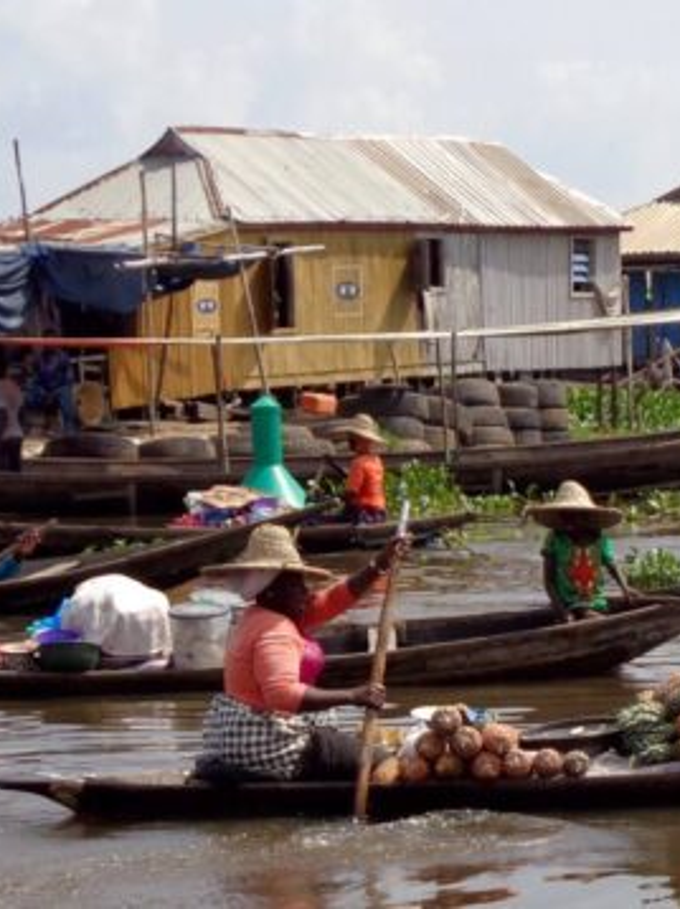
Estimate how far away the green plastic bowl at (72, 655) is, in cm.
1432.0
